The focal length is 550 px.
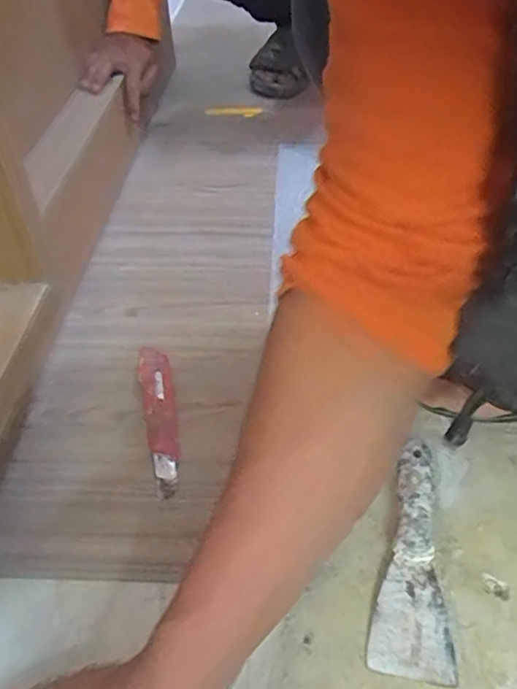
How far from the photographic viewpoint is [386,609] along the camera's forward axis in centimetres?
40.8

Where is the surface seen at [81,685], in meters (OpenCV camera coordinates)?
(-0.092, 0.177, 0.284)

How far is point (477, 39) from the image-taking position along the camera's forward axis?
19.2cm

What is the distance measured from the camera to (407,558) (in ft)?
1.406

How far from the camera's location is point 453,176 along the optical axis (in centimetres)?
22.3

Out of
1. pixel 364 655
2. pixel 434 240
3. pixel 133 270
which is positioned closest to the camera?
pixel 434 240

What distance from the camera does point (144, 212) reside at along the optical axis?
0.804m

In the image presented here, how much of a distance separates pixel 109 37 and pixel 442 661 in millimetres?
866

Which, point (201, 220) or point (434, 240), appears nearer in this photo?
point (434, 240)

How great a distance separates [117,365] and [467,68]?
0.479 metres

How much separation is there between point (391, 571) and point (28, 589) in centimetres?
28.4

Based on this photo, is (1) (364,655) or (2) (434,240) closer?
(2) (434,240)

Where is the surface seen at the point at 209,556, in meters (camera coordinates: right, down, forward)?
(-0.024, 0.102, 0.263)

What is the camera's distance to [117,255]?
2.413 feet

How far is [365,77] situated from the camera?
0.223 metres

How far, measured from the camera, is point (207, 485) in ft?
1.612

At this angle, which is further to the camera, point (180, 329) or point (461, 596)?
point (180, 329)

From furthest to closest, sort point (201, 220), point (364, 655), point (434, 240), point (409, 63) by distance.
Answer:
point (201, 220)
point (364, 655)
point (434, 240)
point (409, 63)

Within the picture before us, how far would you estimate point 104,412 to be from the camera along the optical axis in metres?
0.558

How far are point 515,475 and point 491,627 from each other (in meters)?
0.145

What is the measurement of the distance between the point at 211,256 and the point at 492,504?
1.444ft

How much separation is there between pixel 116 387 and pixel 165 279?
17.4 centimetres

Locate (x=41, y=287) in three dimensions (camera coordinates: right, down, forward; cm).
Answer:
(-17.6, -4.6, 44.6)
